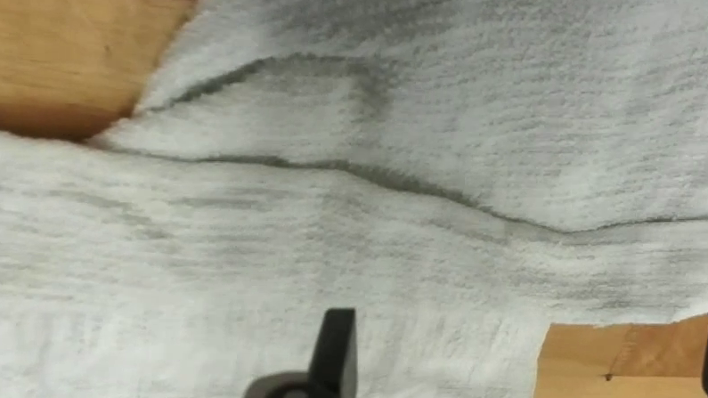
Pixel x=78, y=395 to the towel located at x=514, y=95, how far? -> 21.2 cm
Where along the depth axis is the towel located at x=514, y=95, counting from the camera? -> 22.6 cm
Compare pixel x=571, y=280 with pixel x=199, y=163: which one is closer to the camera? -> pixel x=199, y=163
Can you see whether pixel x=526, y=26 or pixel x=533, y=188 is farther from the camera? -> pixel x=533, y=188
